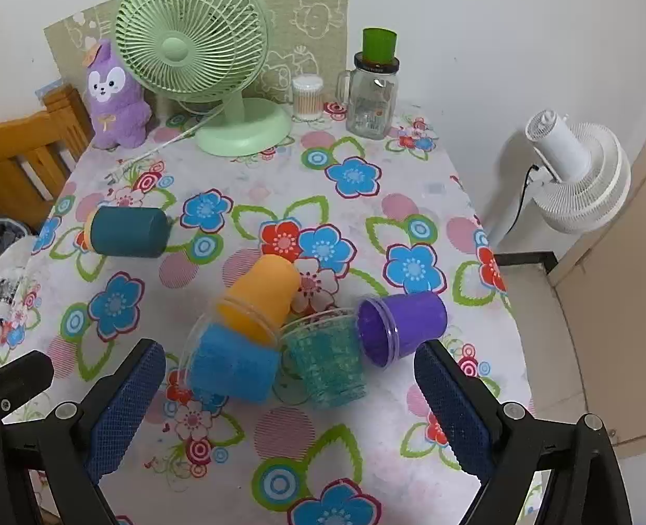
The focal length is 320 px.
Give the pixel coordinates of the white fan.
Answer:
(578, 179)

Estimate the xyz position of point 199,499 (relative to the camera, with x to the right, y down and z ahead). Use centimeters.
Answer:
(-11.0, 23.0, 22.9)

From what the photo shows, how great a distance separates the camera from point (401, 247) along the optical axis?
1.309ft

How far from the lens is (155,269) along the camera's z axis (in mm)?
368

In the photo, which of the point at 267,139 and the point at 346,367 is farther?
the point at 267,139

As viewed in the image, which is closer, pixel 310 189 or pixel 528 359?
pixel 310 189

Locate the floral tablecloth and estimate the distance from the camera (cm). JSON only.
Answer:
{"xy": [344, 445], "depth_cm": 27.1}

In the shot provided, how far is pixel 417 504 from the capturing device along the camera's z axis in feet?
0.78

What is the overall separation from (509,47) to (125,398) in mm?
786

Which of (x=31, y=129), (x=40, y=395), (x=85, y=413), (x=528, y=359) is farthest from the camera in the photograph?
(x=528, y=359)

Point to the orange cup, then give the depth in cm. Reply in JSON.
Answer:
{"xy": [263, 299], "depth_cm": 28.5}

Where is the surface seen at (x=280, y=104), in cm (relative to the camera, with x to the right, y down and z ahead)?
(-7.8, -31.0, 57.4)

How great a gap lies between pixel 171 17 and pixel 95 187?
13.29 inches

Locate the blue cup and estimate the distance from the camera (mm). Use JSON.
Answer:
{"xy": [234, 367], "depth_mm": 252}

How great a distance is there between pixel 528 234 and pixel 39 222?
173.2 cm

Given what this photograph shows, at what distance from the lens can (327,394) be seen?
9.94 inches

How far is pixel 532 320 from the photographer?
1.13 meters

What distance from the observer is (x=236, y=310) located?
0.30m

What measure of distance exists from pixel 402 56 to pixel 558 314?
1257 mm

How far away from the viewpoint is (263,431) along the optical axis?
0.901 feet

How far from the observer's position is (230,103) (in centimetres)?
46.8
